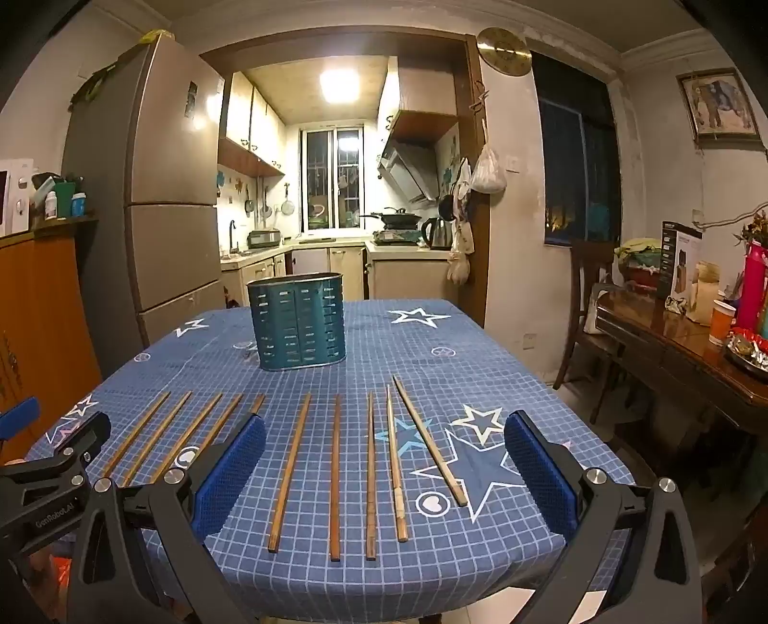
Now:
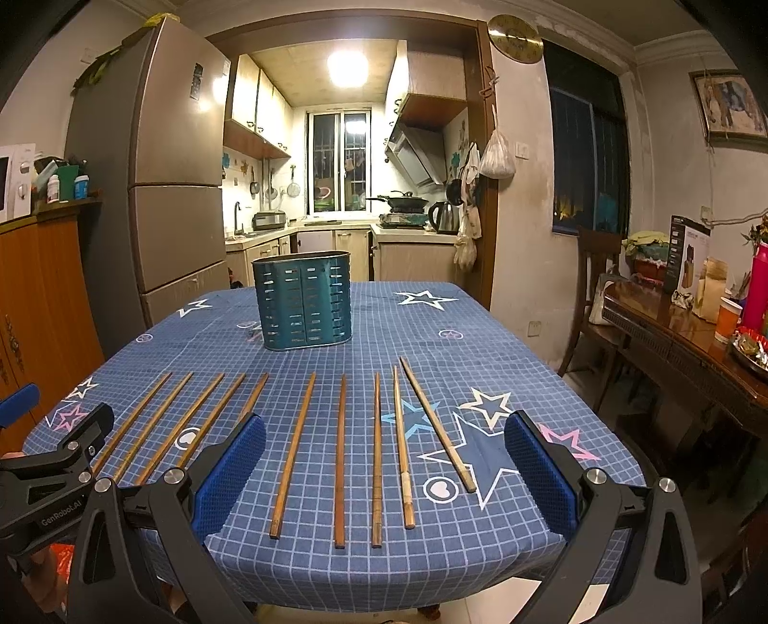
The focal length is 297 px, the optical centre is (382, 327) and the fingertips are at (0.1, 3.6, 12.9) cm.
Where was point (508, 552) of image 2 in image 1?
[499, 562]
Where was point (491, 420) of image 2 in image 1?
[483, 435]
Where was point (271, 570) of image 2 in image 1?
[270, 583]
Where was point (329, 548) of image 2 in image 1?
[325, 561]
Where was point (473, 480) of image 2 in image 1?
[464, 494]
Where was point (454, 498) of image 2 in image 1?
[446, 511]
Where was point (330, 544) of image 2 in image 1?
[326, 557]
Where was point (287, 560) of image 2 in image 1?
[285, 573]
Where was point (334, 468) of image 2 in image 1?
[329, 485]
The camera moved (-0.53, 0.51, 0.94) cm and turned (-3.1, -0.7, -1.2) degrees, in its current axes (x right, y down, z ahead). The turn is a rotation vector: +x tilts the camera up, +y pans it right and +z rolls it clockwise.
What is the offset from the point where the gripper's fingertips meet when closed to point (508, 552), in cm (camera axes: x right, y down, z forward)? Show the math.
Same point in image 1: (499, 562)
Lens distortion: too large to triangulate
Depth ≈ 14.7 cm
Right of the camera ≈ 8.7 cm
Down from the camera ≈ 15.6 cm
Offset = (right, down, depth) - fingertips = (8.7, 15.6, 14.7) - (0.1, 3.6, 12.9) = (8.6, 12.0, 1.8) cm
If I closed now, would that point be between the fingertips? no
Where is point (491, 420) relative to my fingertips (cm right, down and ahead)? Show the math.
Same point in image 1: (483, 435)
Lens distortion: small
Corrected for the turn = (483, 435) rotated by (3.1, 0.7, 1.2) degrees = (483, 420)
Shift in x = 483 - 491 = -8 px, too small to triangulate
Depth ≈ 29.0 cm
Right of the camera ≈ 11.6 cm
Down from the camera ≈ 9.9 cm
Offset = (right, down, depth) - fingertips = (11.6, 9.9, 29.0) - (0.1, 3.6, 12.9) = (11.5, 6.3, 16.1) cm
If I closed now, would that point be between the fingertips? no
